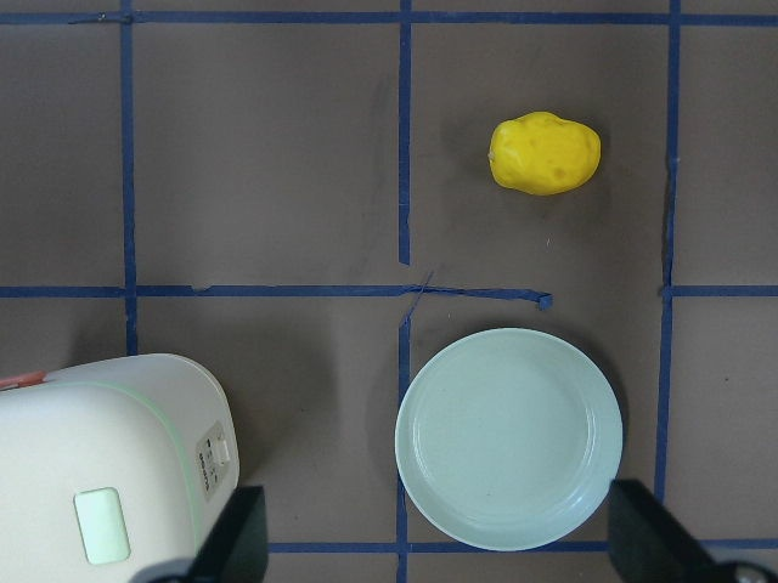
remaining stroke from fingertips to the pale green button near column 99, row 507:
0.163 m
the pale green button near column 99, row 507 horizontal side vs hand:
Left
